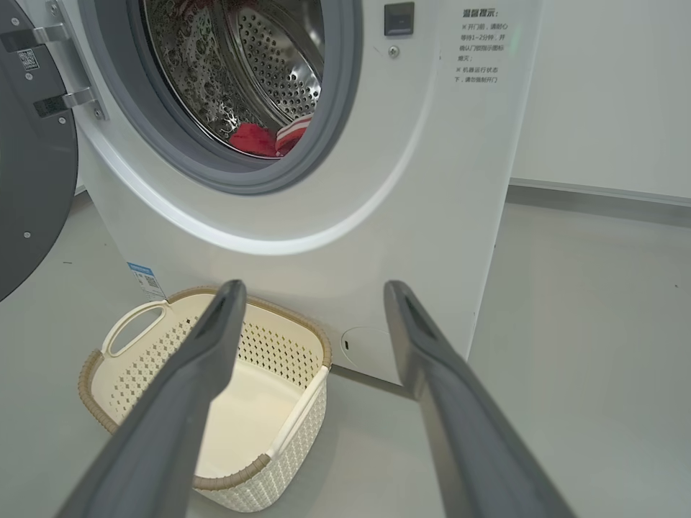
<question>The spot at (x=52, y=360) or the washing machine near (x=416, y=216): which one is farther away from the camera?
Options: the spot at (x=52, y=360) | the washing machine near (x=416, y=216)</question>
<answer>the spot at (x=52, y=360)</answer>
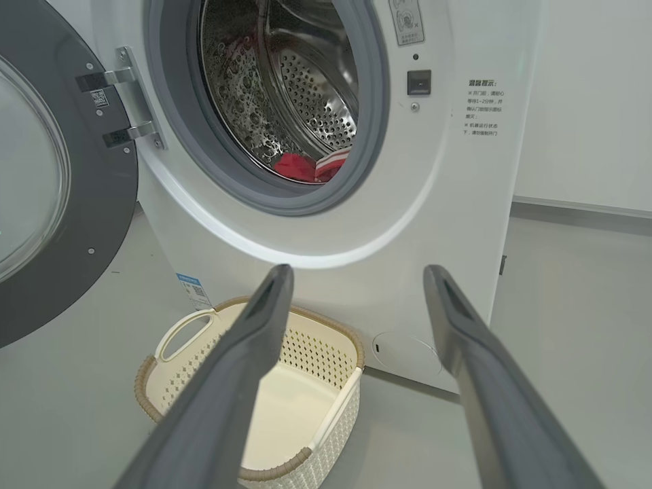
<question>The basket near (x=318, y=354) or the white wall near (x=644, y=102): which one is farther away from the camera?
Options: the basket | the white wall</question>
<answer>the white wall</answer>
